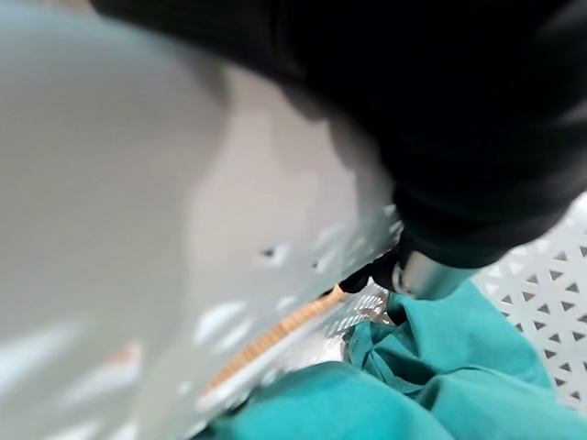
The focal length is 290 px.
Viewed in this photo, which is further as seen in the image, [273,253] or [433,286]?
[433,286]

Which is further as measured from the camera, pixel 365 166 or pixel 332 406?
pixel 332 406

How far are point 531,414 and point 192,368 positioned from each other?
118 millimetres

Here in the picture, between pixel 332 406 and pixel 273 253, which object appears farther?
pixel 332 406

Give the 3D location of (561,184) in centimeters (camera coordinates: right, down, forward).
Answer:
(4.6, -0.9, 5.1)

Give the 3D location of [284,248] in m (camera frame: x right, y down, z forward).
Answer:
(-0.003, 0.003, 0.063)

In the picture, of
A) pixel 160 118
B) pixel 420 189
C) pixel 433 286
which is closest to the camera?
pixel 160 118

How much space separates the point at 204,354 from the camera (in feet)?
0.221

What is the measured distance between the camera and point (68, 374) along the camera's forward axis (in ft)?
0.151

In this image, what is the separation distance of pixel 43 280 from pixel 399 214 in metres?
0.075

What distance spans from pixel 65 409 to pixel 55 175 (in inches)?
1.60

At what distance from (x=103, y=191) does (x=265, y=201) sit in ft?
0.086

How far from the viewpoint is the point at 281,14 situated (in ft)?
0.158

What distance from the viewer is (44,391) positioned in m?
0.045

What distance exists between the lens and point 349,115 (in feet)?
0.201

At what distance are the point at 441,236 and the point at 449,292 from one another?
1.18 inches

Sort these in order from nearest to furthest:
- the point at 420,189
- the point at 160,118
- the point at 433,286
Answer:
the point at 160,118 < the point at 420,189 < the point at 433,286

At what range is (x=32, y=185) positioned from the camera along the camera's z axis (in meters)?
0.039

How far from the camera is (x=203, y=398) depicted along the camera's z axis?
0.081 m

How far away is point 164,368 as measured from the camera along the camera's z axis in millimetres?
60

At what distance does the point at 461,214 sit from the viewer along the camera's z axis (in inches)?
2.49

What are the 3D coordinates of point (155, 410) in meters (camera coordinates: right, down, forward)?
(-0.034, 0.041, 0.068)
